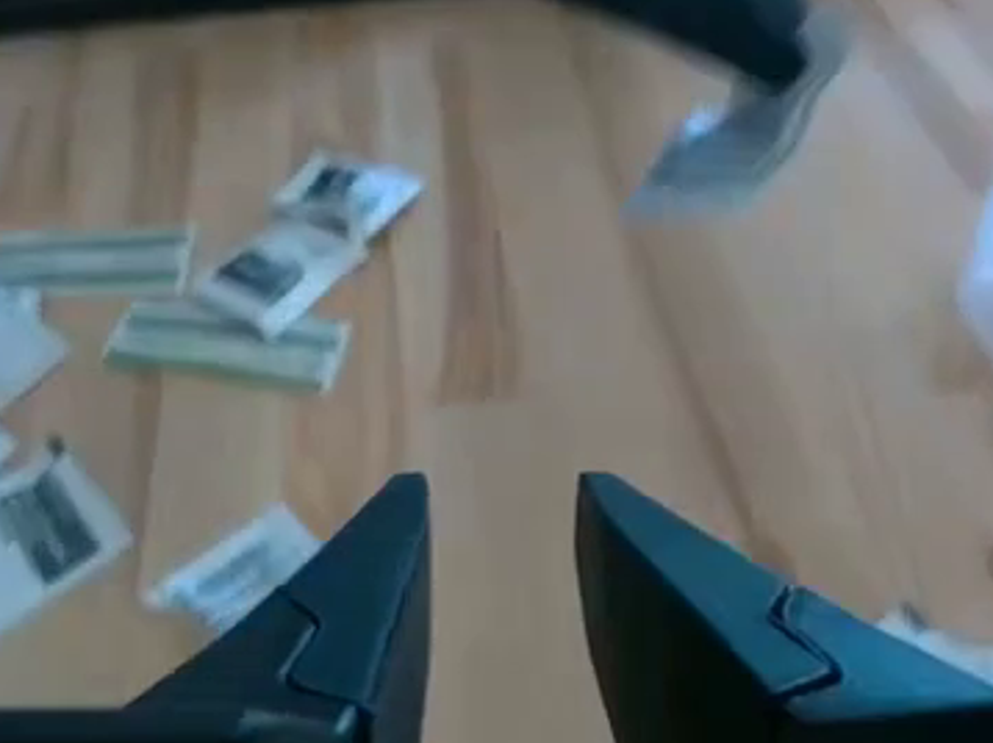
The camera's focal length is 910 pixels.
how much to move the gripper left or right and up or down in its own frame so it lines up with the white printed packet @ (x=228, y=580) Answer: left 0.074 metres; down 0.100 metres
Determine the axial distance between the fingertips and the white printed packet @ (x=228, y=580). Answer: ~0.138 metres
